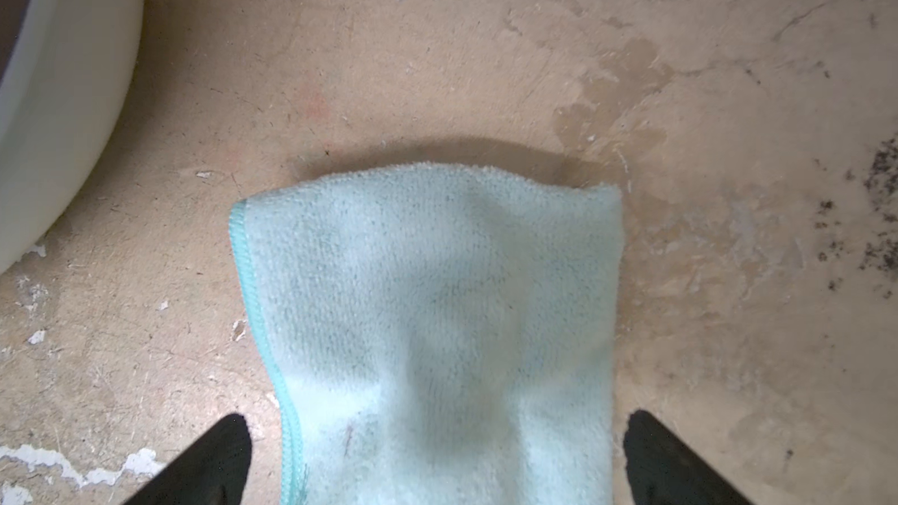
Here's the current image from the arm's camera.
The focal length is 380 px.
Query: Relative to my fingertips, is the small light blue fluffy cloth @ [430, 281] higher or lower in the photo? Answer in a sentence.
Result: In the photo, the small light blue fluffy cloth @ [430, 281] appears higher than the fingertips.
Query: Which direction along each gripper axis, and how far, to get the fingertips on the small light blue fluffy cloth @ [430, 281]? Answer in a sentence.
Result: To touch the small light blue fluffy cloth, the robot must shift its gripper 0.2 cm to the left, 0.6 cm up and 5.3 cm forward.
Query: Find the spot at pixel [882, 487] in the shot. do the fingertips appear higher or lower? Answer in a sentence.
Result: In the shot, the fingertips appear higher than the spot at pixel [882, 487].
